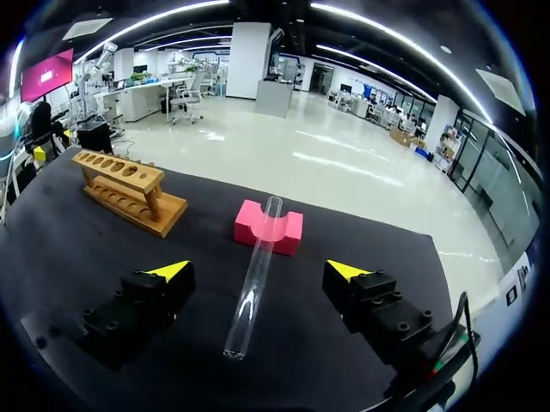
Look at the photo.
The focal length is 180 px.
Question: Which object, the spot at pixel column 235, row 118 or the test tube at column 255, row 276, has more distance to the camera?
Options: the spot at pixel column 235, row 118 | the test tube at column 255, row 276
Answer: the spot at pixel column 235, row 118

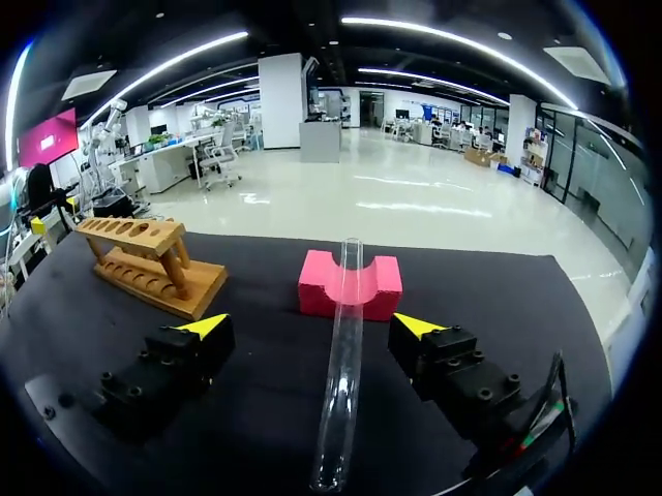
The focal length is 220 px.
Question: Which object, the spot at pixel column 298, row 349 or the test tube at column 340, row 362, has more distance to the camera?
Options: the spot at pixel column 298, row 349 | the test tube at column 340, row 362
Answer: the spot at pixel column 298, row 349

